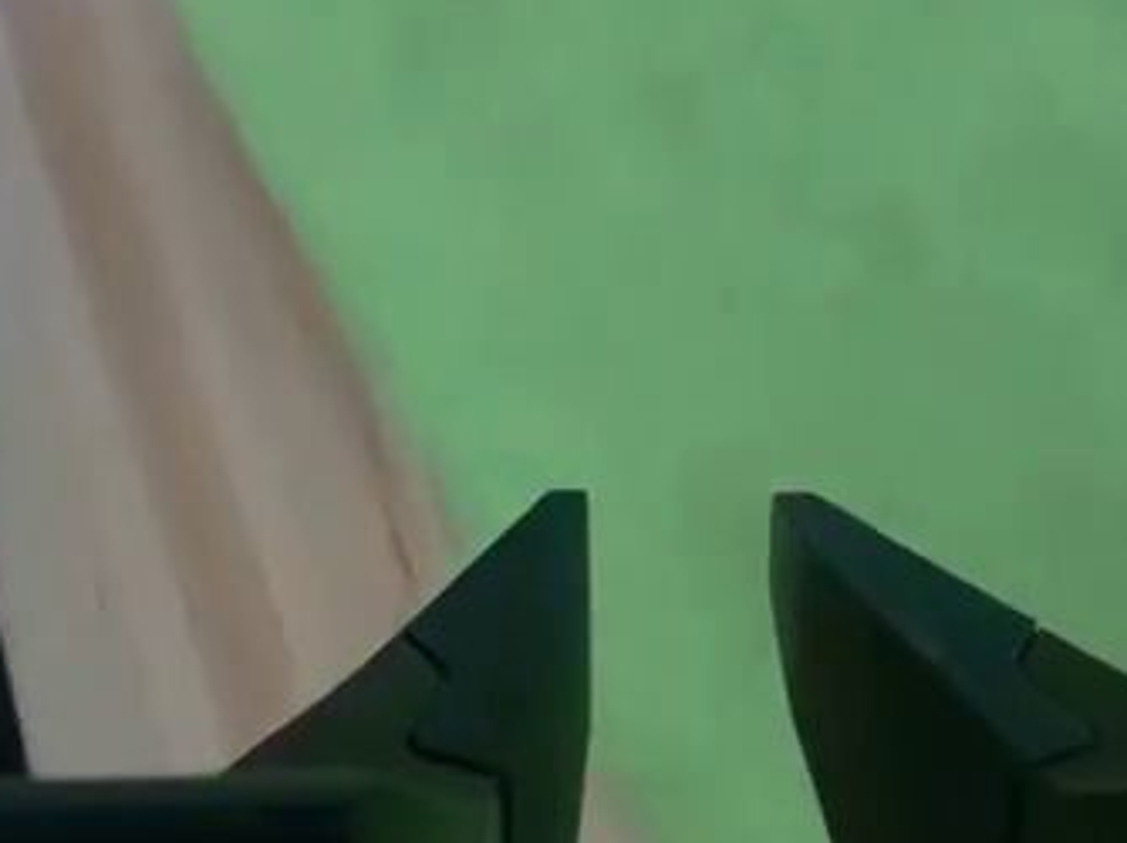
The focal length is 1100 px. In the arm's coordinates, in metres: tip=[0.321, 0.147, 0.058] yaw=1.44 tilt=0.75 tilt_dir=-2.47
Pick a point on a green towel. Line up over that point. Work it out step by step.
Green towel: pixel (980, 136)
Where the gripper would land: (927, 523)
Error right in the picture ≈ 0.010 m
Error up in the picture ≈ 0.059 m
Picture right, in the arm's axes = (cos(yaw), sin(yaw)) = (cos(1.44), sin(1.44)) = (0.130, 0.991)
Picture up, in the arm's axes = (-sin(yaw), cos(yaw)) = (-0.991, 0.130)
Move = error right × picture right + error up × picture up = 0.010 × (0.130, 0.991) + 0.059 × (-0.991, 0.130) = (-0.057, 0.018) m
Target = tip + move = (0.321, 0.147) + (-0.057, 0.018) = (0.264, 0.165) m
Length of the move = √((-0.057)² + 0.018²) = 0.060 m
Already lined up (within 0.02 m)? 0.060 ≥ 0.02, so no
